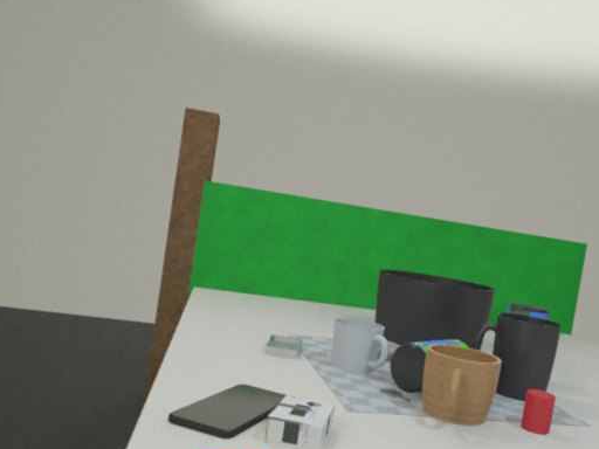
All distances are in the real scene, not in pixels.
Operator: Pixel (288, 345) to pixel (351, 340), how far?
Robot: ~14.4 centimetres.
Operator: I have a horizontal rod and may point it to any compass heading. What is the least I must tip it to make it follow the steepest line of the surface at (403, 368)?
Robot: ~90 deg.
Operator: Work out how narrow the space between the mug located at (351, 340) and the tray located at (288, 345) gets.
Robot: ~4.8 centimetres.
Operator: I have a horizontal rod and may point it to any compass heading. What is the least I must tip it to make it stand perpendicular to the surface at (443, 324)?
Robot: ~5 deg.
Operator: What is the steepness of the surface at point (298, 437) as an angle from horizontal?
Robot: ~90 deg.
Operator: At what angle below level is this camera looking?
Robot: ~1 deg.
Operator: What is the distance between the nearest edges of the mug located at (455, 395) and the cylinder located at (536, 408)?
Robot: ~3.8 centimetres.
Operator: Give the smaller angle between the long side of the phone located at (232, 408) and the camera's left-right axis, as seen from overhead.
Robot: ~66 deg.
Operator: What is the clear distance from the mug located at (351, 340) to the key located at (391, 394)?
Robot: ~5.7 centimetres.
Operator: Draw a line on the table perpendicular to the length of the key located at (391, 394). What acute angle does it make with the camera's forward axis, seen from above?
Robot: ~55 deg.
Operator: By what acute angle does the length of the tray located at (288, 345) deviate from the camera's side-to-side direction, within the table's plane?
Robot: ~88 deg.
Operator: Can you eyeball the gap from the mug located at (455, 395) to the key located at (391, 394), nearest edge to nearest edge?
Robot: ~1.7 centimetres.
